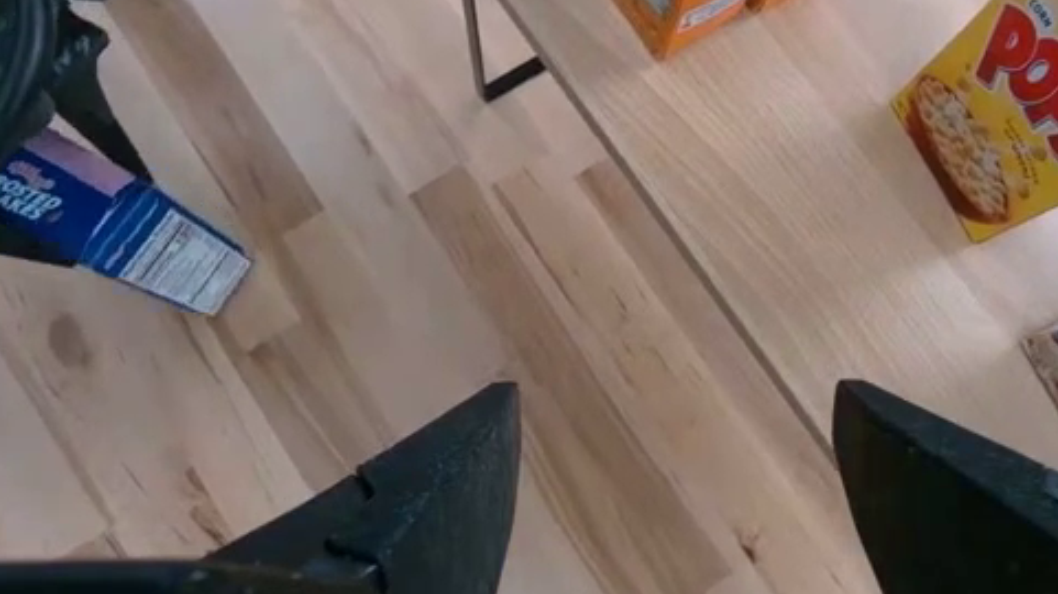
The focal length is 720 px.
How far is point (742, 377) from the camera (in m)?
0.429
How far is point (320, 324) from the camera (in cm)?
40.7
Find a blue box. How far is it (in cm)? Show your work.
Pixel: (56, 194)
Edge pixels: (91, 268), (138, 181)
Apparent size = √((138 − 91)² + (268 − 181)²) = 99 px
Physical size ≈ 4.0 cm
Depth = focal length × physical size / apparent size = 720 × 4.0 / 99 = 29.1 cm
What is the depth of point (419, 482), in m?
0.072
